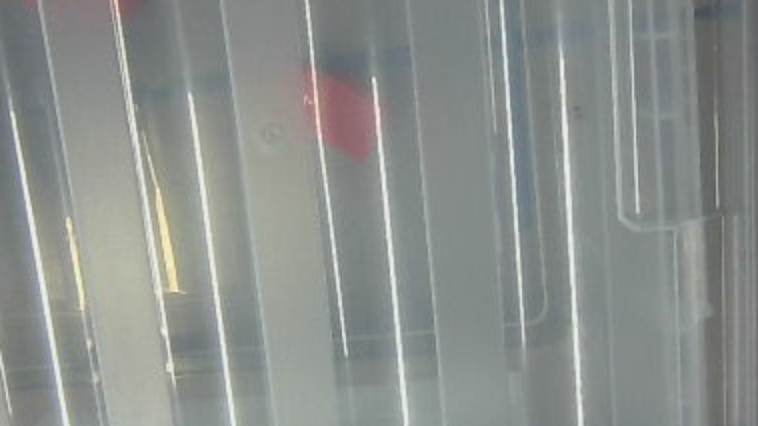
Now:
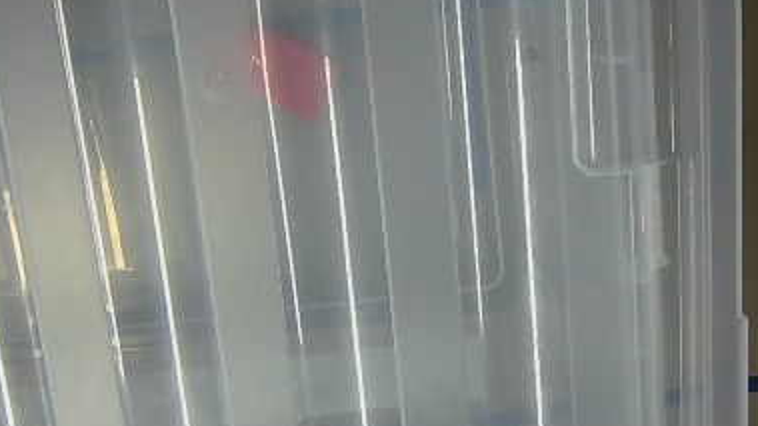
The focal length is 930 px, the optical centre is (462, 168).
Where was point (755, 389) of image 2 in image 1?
out of view
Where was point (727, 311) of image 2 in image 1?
out of view
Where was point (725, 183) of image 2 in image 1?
out of view
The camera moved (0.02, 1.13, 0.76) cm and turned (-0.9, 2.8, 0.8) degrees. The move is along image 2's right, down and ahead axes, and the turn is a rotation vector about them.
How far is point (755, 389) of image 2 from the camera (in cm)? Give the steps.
Same point in image 1: out of view, so can't triangulate
Depth: about 54.4 cm
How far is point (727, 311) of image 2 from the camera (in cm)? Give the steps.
Same point in image 1: out of view, so can't triangulate
Depth: about 32.0 cm
